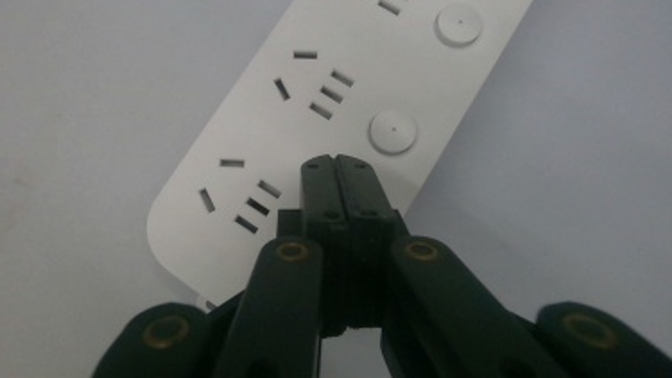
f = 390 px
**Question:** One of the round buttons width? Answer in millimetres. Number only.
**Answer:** 14

